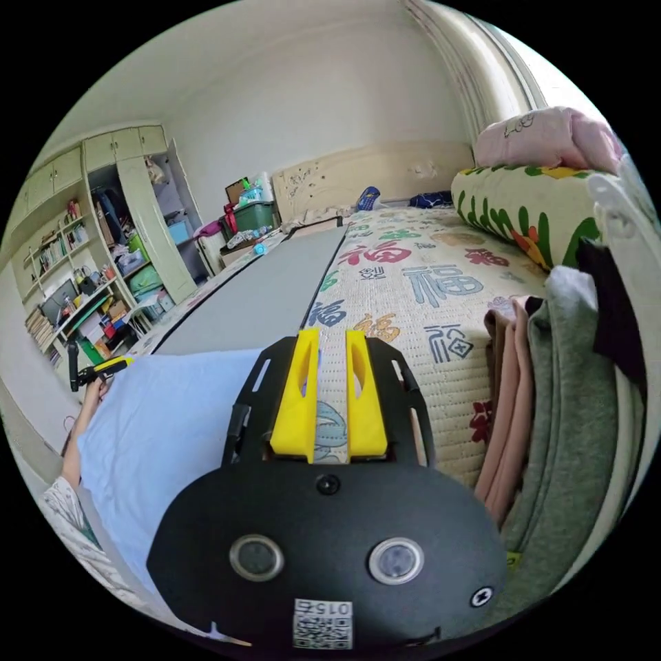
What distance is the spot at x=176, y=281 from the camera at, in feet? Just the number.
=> 7.5
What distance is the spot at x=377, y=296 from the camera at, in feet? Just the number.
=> 1.3
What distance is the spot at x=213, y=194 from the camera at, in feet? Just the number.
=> 6.7
